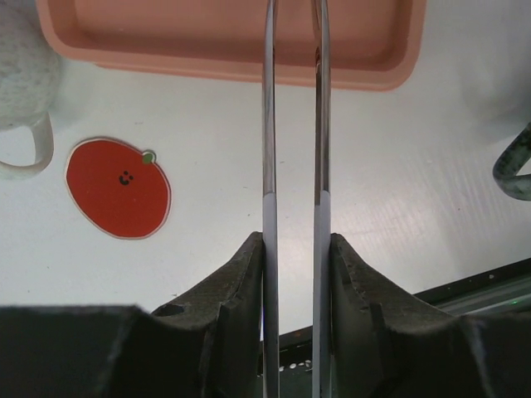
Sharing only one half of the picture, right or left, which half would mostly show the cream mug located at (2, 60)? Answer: left
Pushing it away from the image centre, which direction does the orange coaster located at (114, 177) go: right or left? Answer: left
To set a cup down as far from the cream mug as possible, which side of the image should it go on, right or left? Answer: right
